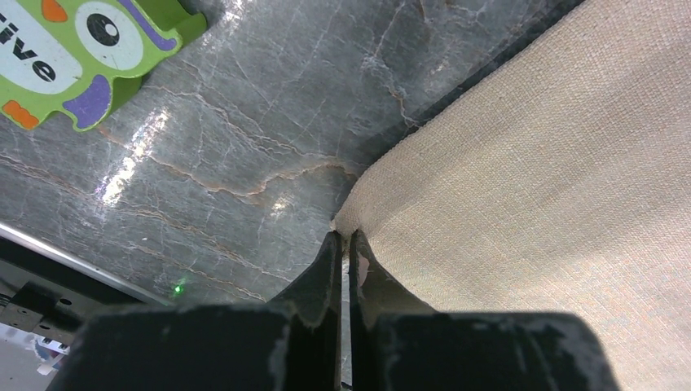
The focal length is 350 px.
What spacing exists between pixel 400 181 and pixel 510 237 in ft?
0.193

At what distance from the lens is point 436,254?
165mm

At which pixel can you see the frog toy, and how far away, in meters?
(72, 49), 0.097 meters

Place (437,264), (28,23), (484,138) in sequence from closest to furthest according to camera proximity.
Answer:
(28,23), (484,138), (437,264)

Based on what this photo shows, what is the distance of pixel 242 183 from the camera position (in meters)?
0.147

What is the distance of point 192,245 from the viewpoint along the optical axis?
17.4cm

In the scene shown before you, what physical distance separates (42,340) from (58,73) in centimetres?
23.1

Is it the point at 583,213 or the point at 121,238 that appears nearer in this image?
the point at 583,213

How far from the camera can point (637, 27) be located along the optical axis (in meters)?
0.101

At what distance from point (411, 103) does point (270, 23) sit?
0.052m

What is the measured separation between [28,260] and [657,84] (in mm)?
285

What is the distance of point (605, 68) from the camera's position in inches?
4.29

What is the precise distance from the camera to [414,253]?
165 mm

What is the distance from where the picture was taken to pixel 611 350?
211 millimetres

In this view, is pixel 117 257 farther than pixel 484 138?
Yes

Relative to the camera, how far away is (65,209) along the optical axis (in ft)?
0.534

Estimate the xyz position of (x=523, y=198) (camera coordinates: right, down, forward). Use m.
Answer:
(0.070, 0.001, 0.142)

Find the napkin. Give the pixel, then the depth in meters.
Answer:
(530, 179), 0.136 meters

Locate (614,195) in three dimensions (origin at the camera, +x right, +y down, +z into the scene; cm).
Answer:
(10.5, -0.1, 13.9)
